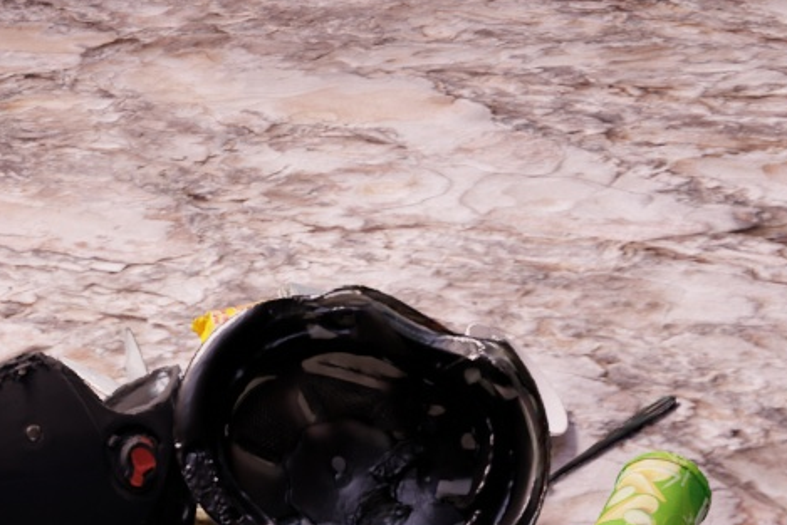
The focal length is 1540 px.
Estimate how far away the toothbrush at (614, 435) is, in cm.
127.1
